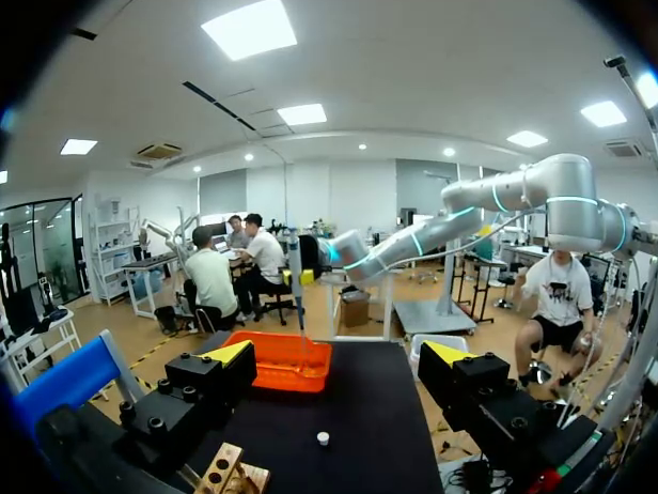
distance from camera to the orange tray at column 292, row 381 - 0.46 metres
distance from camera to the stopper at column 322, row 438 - 0.31 metres
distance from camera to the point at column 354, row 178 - 5.18 metres
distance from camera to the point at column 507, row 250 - 3.07 metres
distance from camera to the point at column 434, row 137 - 3.32 metres
